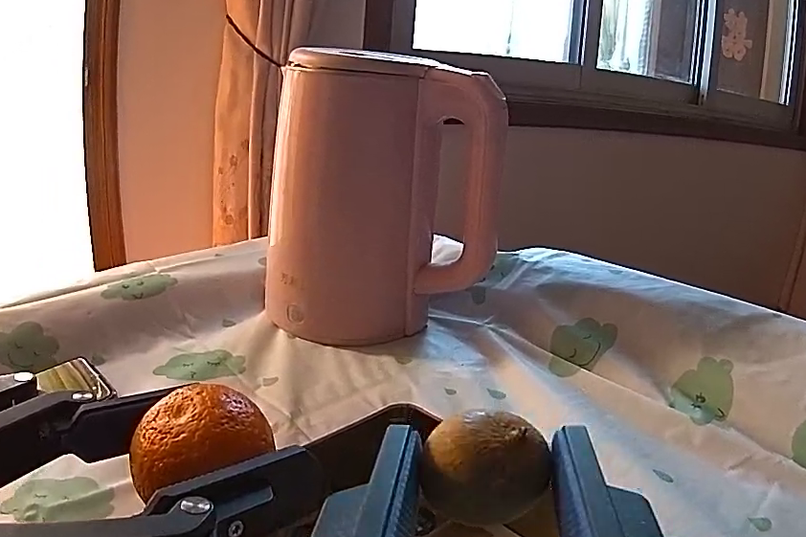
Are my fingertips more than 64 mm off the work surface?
Yes
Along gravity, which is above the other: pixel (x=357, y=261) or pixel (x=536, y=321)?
pixel (x=357, y=261)
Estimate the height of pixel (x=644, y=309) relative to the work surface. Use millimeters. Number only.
43
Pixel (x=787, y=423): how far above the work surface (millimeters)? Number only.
16
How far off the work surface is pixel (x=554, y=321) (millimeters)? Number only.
24
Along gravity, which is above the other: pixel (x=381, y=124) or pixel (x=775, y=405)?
pixel (x=381, y=124)
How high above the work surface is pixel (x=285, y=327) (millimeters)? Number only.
0
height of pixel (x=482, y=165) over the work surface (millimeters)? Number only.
134
